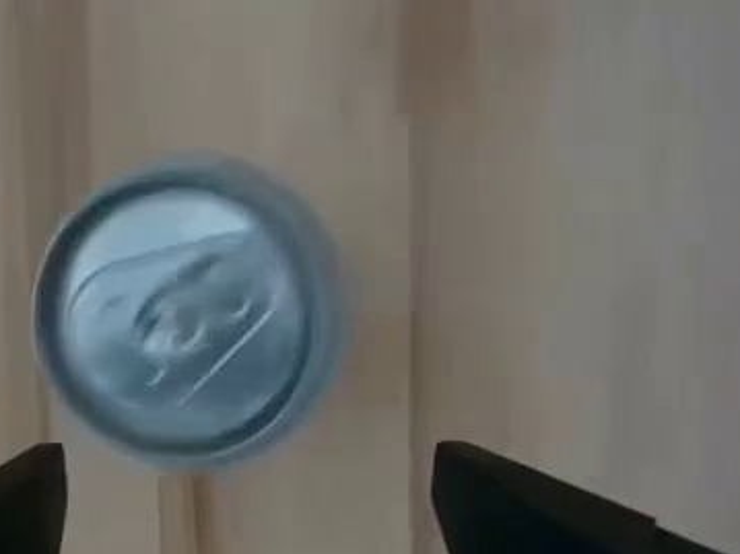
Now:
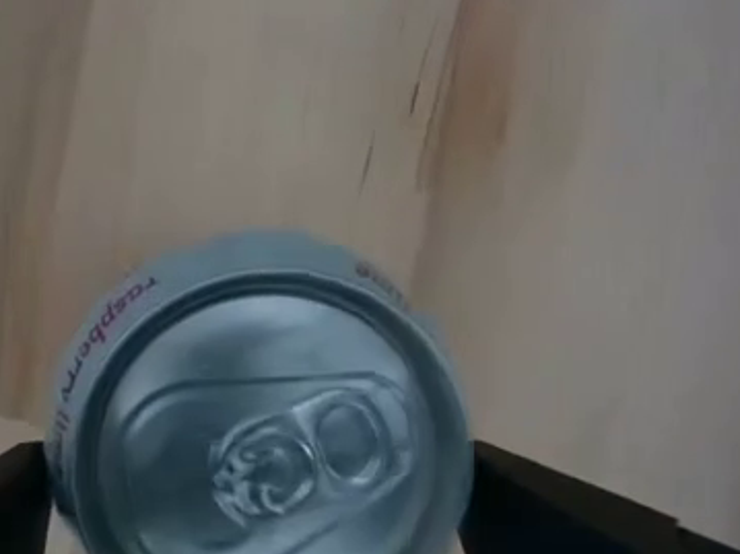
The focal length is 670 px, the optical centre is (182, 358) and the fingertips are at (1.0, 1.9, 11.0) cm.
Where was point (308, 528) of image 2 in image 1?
[208, 363]
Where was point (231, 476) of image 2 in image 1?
[149, 328]
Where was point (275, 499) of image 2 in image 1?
[181, 340]
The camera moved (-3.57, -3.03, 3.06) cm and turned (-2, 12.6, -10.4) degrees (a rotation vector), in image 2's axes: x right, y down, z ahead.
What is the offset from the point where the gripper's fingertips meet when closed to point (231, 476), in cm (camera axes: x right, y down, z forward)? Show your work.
Same point in image 1: (149, 328)
Lens distortion: small
Corrected for the turn = (149, 328) rotated by (2, -12.6, 10.4) degrees = (6, 284)
Shift in x = 6 − 231 = -225 px
Pixels from centre = 6 − 182 = -176 px
Depth = (focal length × move right − pixels from centre × move ahead) / shift = (670 × (-3.57) − (-176) × 3.06) / (-225) = (-2391.9 − (-538.56)) / (-225) = -1853.34 / (-225) = 8.2 cm
Right of the camera = (x − centre x) × depth / focal length = (231 − 182) × 8.2 / 670 = 0.6 cm
Down from the camera = (y − centre y) × depth / focal length = (476 − 358) × 8.2 / 670 = 1.4 cm
Offset = (right, down, depth) − fingertips = (0.6, 1.4, 8.2) − (1.0, 1.9, 11.0) = (-0.4, -0.5, -2.8) cm
Would the fingertips close on that exact spot? maybe
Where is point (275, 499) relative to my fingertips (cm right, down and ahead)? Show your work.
Same point in image 1: (181, 340)
Lens distortion: small
Corrected for the turn = (181, 340) rotated by (2, -12.6, 10.4) degrees = (37, 302)
Shift in x = 37 − 275 = -238 px
Pixels from centre = 37 − 182 = -145 px
Depth = (focal length × move right − pixels from centre × move ahead) / shift = (670 × (-3.57) − (-145) × 3.06) / (-238) = (-2391.9 − (-443.7)) / (-238) = -1948.2 / (-238) = 8.2 cm
Right of the camera = (x − centre x) × depth / focal length = (275 − 182) × 8.2 / 670 = 1.1 cm
Down from the camera = (y − centre y) × depth / focal length = (499 − 358) × 8.2 / 670 = 1.7 cm
Offset = (right, down, depth) − fingertips = (1.1, 1.7, 8.2) − (1.0, 1.9, 11.0) = (0.1, -0.2, -2.8) cm
Would the fingertips close on that exact spot? maybe
